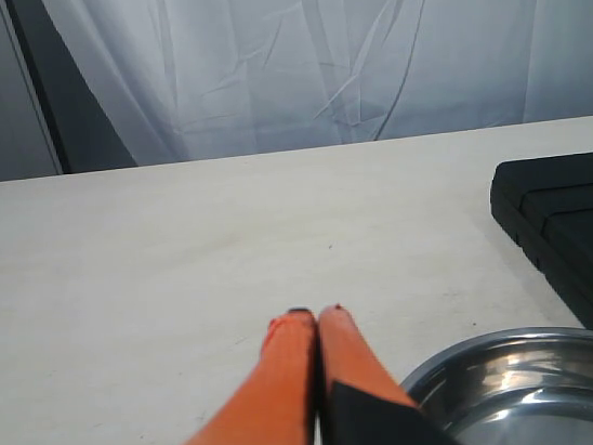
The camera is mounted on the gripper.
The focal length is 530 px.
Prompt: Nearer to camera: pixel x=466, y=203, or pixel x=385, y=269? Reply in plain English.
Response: Of pixel x=385, y=269 and pixel x=466, y=203, the one nearer the lens is pixel x=385, y=269.

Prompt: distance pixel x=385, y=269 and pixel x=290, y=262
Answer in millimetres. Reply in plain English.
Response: Measured point to point, pixel x=385, y=269 and pixel x=290, y=262 are 84 millimetres apart.

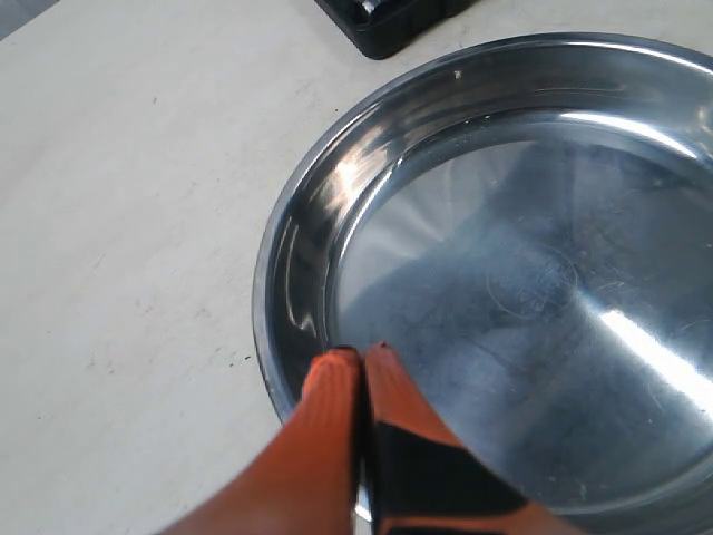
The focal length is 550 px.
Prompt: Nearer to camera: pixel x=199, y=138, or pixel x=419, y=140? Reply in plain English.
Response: Of pixel x=419, y=140 and pixel x=199, y=138, the one nearer the lens is pixel x=419, y=140.

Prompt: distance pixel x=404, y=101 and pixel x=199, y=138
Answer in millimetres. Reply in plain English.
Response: Measured point to point, pixel x=404, y=101 and pixel x=199, y=138 are 157 millimetres apart.

